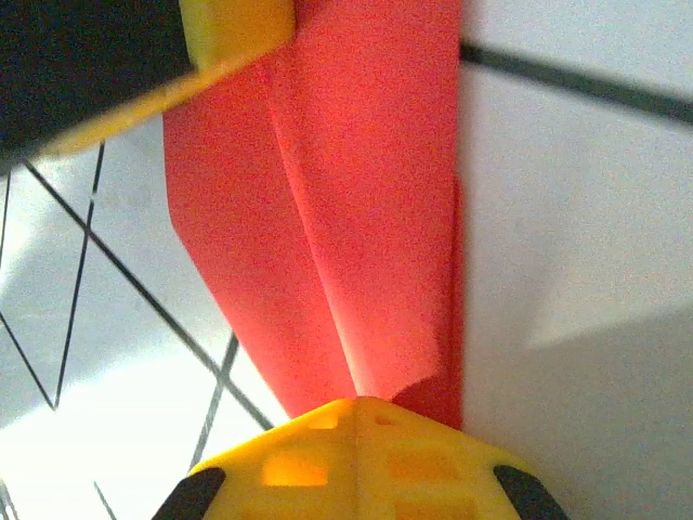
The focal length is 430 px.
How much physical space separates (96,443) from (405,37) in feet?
0.648

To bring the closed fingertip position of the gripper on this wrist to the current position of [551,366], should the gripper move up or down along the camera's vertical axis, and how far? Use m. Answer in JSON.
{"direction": "up", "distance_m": 0.017}

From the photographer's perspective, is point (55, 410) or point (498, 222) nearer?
point (498, 222)

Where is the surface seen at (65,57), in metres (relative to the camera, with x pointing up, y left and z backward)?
(0.031, 0.043, -0.064)

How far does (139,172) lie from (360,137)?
0.096m

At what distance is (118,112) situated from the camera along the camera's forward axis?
0.236 ft

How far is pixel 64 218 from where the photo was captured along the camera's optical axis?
0.627 ft

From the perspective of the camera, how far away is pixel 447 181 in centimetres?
8.1

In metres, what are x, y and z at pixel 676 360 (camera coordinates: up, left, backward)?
(-0.014, -0.048, -0.062)

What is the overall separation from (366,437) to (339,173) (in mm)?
54

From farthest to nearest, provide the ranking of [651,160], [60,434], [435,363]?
[60,434]
[435,363]
[651,160]

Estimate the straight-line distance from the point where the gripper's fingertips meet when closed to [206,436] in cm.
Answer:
6.4

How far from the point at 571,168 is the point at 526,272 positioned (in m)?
0.018

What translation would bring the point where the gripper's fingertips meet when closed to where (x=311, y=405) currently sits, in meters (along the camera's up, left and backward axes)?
(0.000, 0.011, -0.011)

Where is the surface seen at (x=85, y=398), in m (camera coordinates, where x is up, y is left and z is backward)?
(-0.059, 0.116, -0.188)

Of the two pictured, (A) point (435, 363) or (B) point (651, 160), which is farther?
(A) point (435, 363)

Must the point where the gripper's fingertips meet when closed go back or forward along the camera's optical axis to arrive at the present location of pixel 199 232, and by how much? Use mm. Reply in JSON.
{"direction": "forward", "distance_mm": 36}

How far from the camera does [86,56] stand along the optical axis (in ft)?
0.215

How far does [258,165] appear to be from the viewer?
4.44 inches

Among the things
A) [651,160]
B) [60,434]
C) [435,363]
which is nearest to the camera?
[651,160]

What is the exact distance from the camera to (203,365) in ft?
0.435

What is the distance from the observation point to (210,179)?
12.4 cm

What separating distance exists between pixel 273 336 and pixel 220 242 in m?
0.033

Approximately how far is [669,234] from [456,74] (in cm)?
4.4

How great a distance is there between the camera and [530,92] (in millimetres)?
72

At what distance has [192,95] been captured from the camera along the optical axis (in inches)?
4.97
